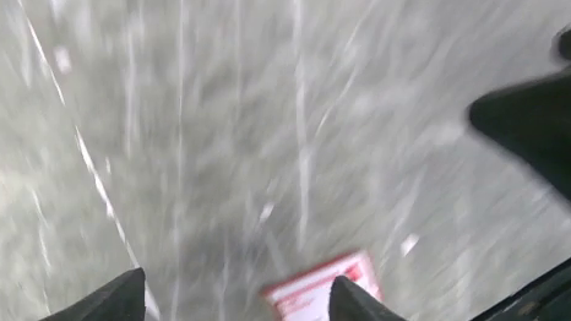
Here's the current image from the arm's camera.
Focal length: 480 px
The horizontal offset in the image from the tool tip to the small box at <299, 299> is 32 mm to the right.
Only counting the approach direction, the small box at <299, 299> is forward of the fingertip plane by 75 mm.
